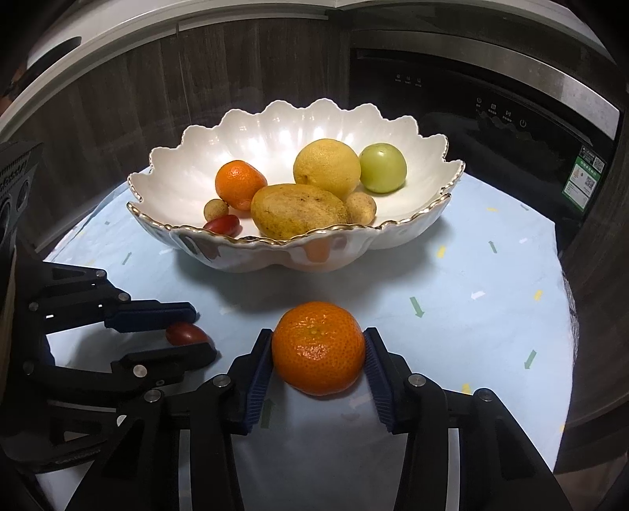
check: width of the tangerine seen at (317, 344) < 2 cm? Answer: no
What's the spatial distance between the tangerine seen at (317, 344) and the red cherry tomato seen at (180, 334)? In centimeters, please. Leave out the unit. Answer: 8.3
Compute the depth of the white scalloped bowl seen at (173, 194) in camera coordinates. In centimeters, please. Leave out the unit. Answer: 18.9
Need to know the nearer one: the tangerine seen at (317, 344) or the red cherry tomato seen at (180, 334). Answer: tangerine
